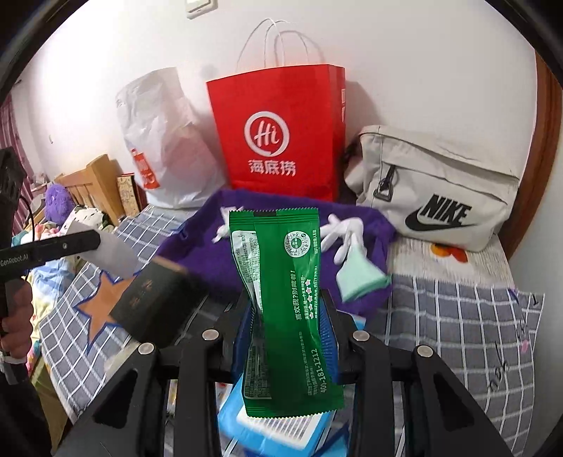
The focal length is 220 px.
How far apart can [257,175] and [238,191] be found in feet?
0.169

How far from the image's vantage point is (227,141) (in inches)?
15.08

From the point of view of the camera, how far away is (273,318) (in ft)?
0.338

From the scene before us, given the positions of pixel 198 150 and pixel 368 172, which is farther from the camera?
pixel 198 150

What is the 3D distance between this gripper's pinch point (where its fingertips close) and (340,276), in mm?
172

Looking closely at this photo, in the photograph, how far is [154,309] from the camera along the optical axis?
0.218 m

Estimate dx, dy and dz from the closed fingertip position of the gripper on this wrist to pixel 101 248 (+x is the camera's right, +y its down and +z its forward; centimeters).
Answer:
(-17.2, -2.8, 1.7)

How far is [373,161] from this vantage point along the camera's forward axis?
0.326 meters

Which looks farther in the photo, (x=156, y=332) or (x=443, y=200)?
(x=443, y=200)

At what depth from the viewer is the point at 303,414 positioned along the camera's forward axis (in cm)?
8.4

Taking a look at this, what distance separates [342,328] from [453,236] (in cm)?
34.7

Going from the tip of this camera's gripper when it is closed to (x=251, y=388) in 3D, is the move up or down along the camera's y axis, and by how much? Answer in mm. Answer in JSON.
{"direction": "down", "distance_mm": 36}

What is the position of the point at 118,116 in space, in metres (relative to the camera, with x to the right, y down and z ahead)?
(-0.362, -0.266, 0.305)

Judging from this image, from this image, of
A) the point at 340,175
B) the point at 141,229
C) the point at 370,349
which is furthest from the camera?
the point at 141,229

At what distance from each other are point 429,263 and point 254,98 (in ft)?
1.308

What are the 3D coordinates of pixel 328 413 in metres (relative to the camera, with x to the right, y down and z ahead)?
(0.035, 0.145, 0.135)

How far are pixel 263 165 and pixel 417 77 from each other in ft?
1.184

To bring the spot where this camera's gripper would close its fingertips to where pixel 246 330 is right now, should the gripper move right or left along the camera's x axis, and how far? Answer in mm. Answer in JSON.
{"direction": "left", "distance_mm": 19}

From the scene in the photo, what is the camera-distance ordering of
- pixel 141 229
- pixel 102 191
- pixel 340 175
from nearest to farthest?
pixel 340 175, pixel 141 229, pixel 102 191

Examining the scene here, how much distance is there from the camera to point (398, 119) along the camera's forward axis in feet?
1.129

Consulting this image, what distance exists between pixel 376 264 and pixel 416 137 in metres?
0.213

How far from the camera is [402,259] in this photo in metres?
0.316

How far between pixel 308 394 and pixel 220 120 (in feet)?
1.403

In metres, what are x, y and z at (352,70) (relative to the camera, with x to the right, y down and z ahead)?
(0.128, -0.324, 0.310)

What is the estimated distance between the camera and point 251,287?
10.9 cm

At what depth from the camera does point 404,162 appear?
11.36 inches

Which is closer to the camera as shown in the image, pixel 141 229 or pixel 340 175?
pixel 340 175
